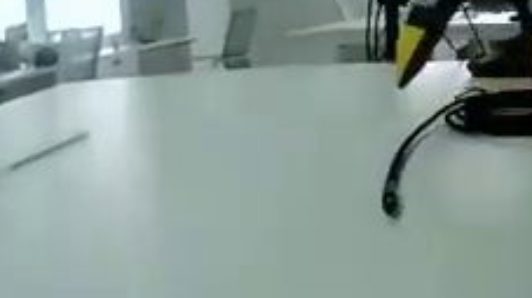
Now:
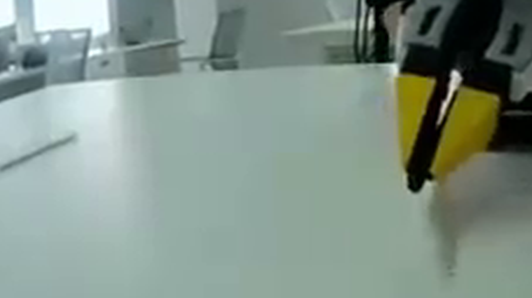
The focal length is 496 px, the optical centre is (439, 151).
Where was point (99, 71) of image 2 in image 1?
[111, 70]
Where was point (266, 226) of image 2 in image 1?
[273, 224]
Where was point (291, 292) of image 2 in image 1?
[297, 290]
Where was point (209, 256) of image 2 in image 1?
[217, 254]
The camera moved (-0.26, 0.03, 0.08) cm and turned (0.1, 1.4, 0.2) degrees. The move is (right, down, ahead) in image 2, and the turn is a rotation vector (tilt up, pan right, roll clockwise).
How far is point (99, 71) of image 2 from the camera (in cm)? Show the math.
Same point in image 1: (111, 70)
Lens distortion: too large to triangulate
Depth ≈ 270.1 cm
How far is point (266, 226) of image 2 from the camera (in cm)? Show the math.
Same point in image 1: (273, 224)
Lens distortion: too large to triangulate
Depth ≈ 23.0 cm
